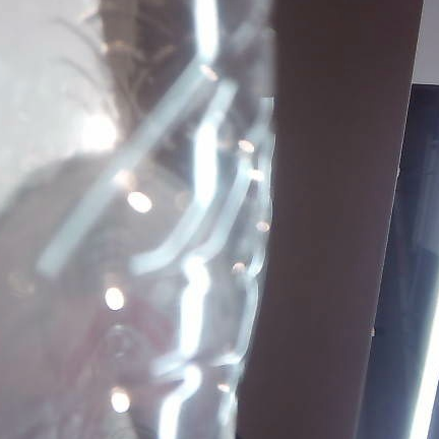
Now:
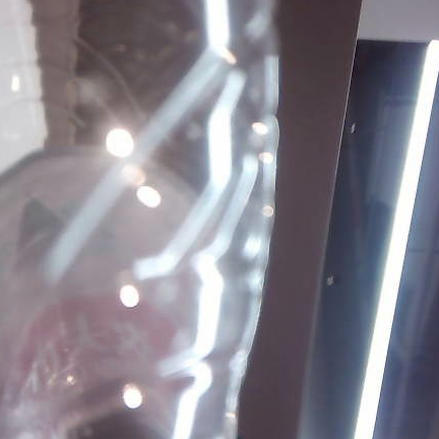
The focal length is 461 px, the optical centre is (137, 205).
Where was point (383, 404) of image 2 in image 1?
out of view
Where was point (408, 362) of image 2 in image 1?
out of view
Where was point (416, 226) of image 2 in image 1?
out of view
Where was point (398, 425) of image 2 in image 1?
out of view
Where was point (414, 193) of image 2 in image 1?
out of view
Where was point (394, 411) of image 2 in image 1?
out of view
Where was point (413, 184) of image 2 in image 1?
out of view
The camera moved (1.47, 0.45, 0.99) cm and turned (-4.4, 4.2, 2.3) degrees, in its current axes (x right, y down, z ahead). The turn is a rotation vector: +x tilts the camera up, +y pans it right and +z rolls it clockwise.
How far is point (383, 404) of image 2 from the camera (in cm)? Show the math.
Match in image 1: out of view, so can't triangulate
Estimated depth ≈ 276.7 cm
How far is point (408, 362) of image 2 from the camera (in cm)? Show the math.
Match in image 1: out of view, so can't triangulate
Estimated depth ≈ 270.3 cm
